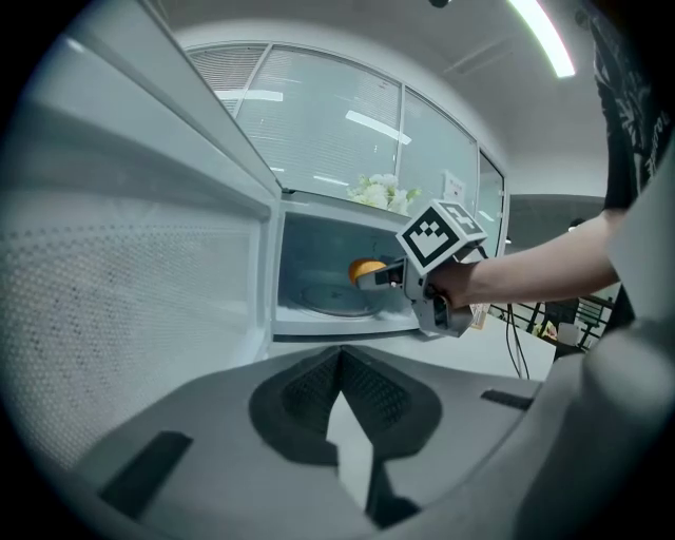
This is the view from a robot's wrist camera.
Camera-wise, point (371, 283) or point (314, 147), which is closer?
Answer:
point (371, 283)
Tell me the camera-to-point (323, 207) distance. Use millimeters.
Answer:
roughly 233 mm
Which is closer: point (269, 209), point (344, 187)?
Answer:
point (269, 209)
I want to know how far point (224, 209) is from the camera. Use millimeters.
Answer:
roughly 94 mm
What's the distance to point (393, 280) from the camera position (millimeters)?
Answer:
roughly 220 mm
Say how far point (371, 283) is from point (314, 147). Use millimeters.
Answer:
roughly 941 mm
